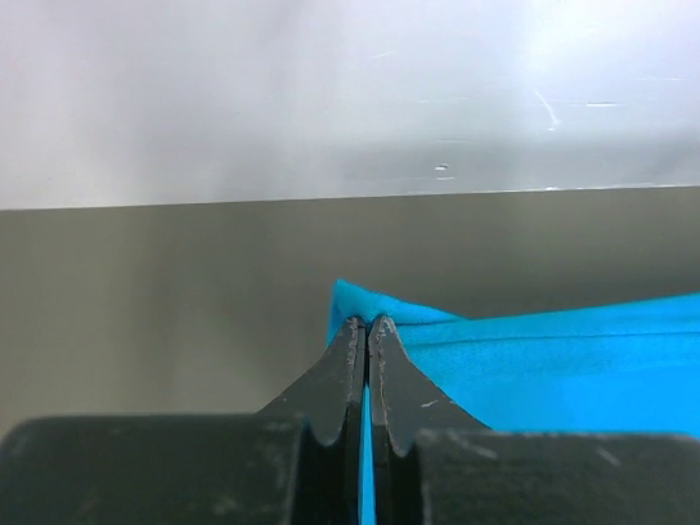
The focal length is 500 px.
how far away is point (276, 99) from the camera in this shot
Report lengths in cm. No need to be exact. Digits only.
21
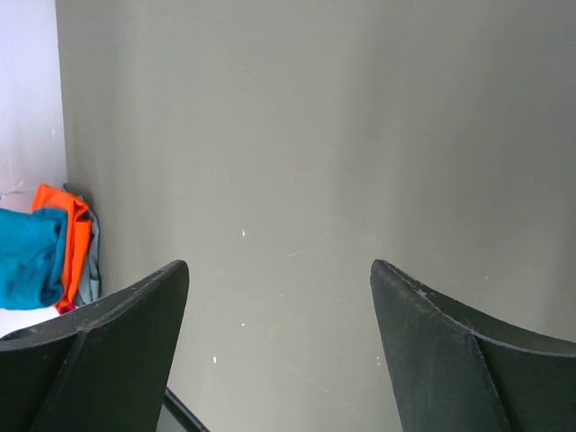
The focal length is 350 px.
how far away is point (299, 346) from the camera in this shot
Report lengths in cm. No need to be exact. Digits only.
34
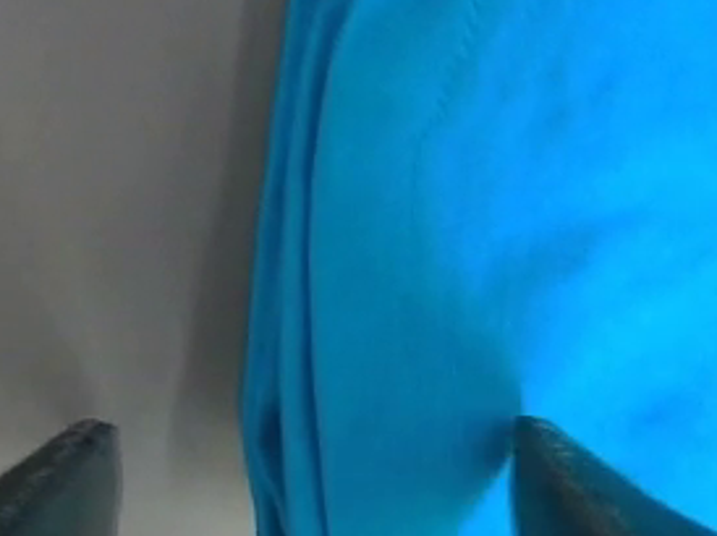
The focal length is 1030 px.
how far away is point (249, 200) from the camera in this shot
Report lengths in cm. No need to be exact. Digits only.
14
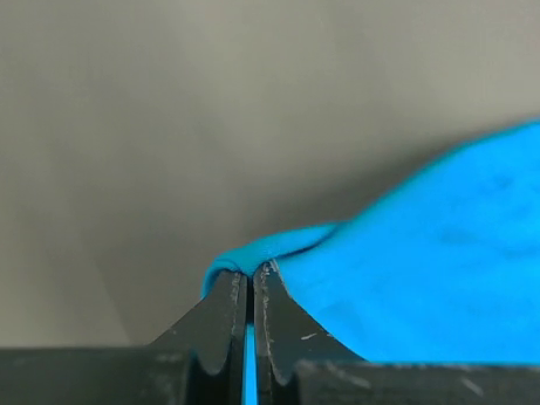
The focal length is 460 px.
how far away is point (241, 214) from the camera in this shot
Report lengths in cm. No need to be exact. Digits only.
25
